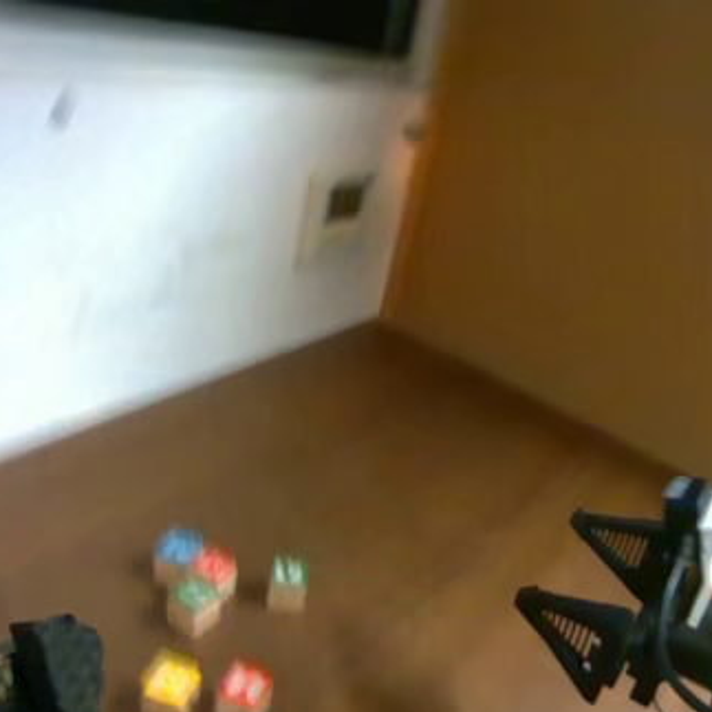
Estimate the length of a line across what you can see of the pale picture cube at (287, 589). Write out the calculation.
Real size: about 4.5 cm
Endpoints: (285, 609), (291, 556)
Size in the image = sqrt((291 - 285)^2 + (609 - 556)^2) = 53 px
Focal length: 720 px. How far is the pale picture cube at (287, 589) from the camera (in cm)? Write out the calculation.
Depth = focal length * real size / size in the image = 720 * 4.5 / 53 = 61.1 cm
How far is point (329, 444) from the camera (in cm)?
86.9
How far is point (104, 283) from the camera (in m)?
0.715
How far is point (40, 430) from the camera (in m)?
0.731
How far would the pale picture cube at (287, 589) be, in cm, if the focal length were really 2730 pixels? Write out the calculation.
Depth = focal length * real size / size in the image = 2730 * 4.5 / 53 = 231.8 cm
